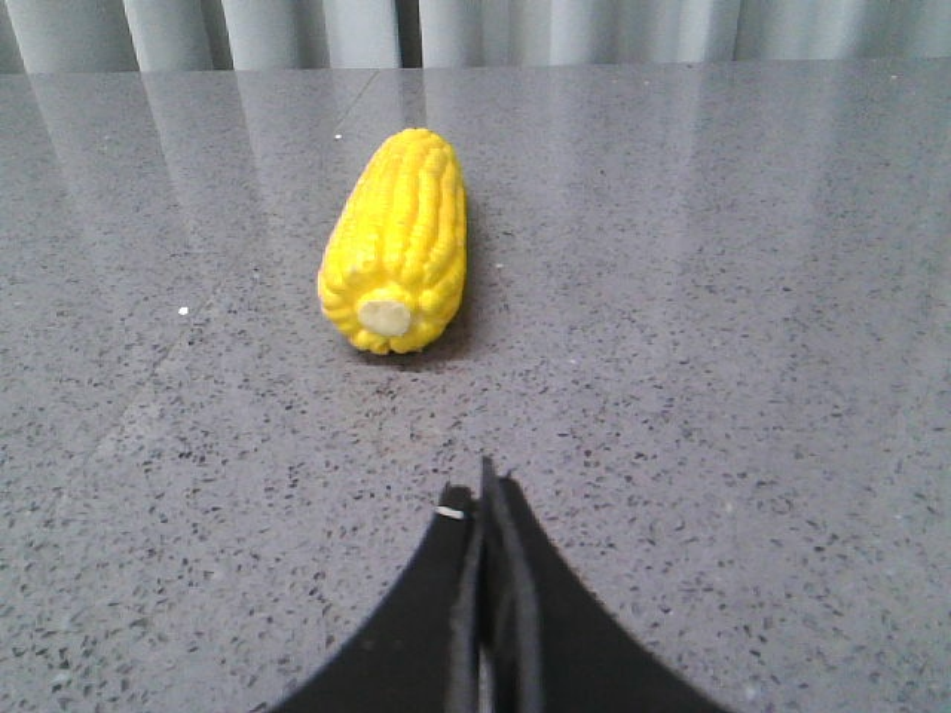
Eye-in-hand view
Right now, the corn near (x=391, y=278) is 13.7cm from the gripper tips.
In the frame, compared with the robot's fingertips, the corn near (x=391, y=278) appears higher.
